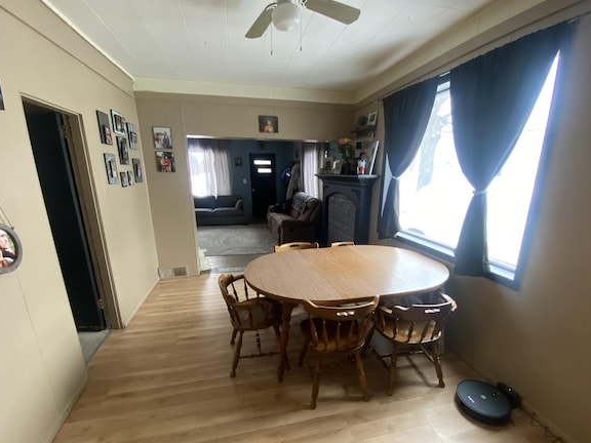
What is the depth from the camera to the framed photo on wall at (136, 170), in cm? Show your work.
Edges: (135, 158), (138, 182)
True size parallel to the image plane ≈ 30.0 cm
Size in pixels = √((138 - 135)² + (182 - 158)²) = 24 px
Focal length ≈ 270 px
Distance = focal length · true size / size in pixels = 270 · 30.0 / 24 = 337.5 cm
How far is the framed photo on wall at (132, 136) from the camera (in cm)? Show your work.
Edges: (129, 122), (134, 149)
True size parallel to the image plane ≈ 32.9 cm
Size in pixels = √((134 - 129)² + (149 - 122)²) = 27 px
Distance = focal length · true size / size in pixels = 270 · 32.9 / 27 = 329.0 cm
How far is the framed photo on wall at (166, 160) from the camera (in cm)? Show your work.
Edges: (165, 150), (165, 172)
True size parallel to the image plane ≈ 29.1 cm
Size in pixels = 172 - 150 = 22 px
Distance = focal length · true size / size in pixels = 270 · 29.1 / 22 = 357.1 cm
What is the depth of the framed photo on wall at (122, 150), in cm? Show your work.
Edges: (121, 137), (125, 164)
True size parallel to the image plane ≈ 30.0 cm
Size in pixels = √((125 - 121)² + (164 - 137)²) = 27 px
Distance = focal length · true size / size in pixels = 270 · 30.0 / 27 = 300.0 cm
